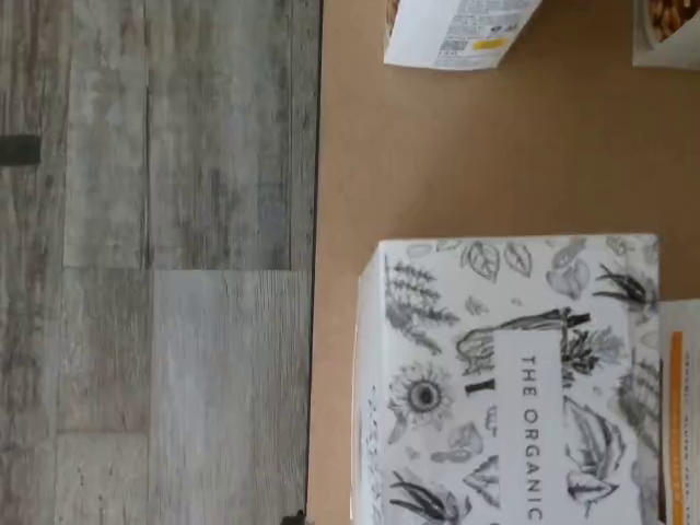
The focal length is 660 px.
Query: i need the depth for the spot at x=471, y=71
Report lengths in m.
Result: around 0.335 m
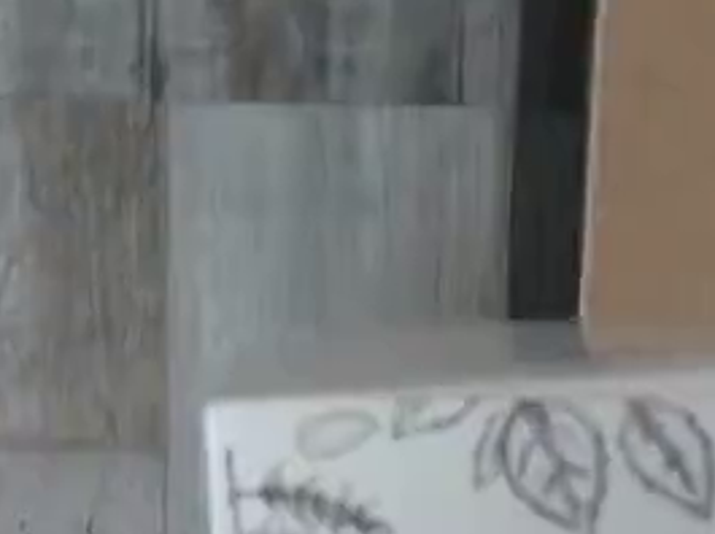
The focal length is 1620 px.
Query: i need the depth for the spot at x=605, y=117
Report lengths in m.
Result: around 0.388 m
